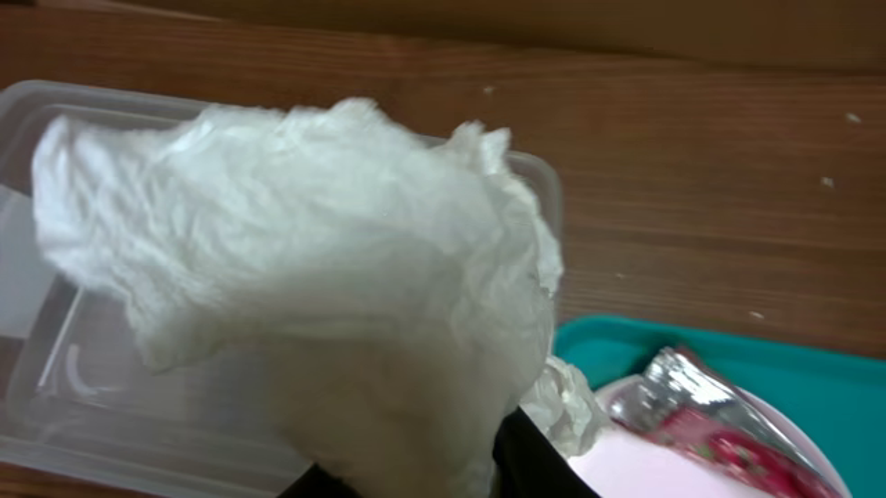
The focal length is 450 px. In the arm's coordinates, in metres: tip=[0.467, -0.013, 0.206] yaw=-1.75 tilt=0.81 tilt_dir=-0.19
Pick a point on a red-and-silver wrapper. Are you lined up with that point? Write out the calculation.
Red-and-silver wrapper: at (684, 408)
Going straight down, the gripper lands at: (440, 409)
Gap right in the picture ≈ 0.153 m
Gap up in the picture ≈ 0.004 m
Picture right, in the arm's axes = (cos(yaw), sin(yaw)) = (cos(-1.75), sin(-1.75)) = (-0.178, -0.984)
Picture up, in the arm's axes = (-sin(yaw), cos(yaw)) = (0.984, -0.178)
Move = gap right × picture right + gap up × picture up = 0.153 × (-0.178, -0.984) + 0.004 × (0.984, -0.178) = (-0.023, -0.151) m
New position = tip + move = (0.467, -0.013) + (-0.023, -0.151) = (0.444, -0.164) m
Distance to move = √((-0.023)² + (-0.151)²) = 0.153 m
Lined up (within 0.02 m)? 0.153 ≥ 0.02, so no
